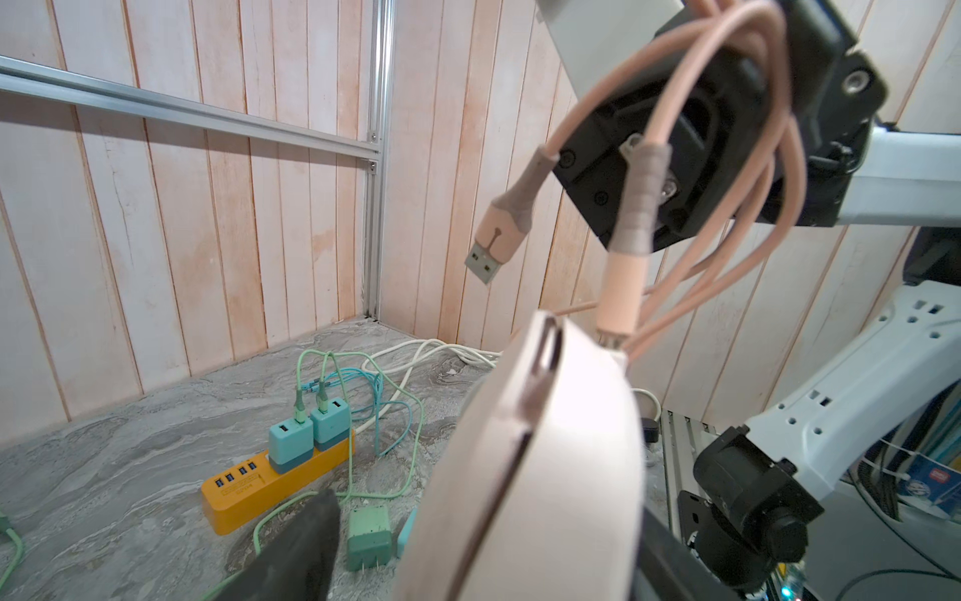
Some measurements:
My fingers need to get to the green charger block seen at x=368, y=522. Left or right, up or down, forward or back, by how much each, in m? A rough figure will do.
0.10 left, then 0.24 down, then 0.14 forward
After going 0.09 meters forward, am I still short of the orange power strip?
yes
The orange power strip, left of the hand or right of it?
left
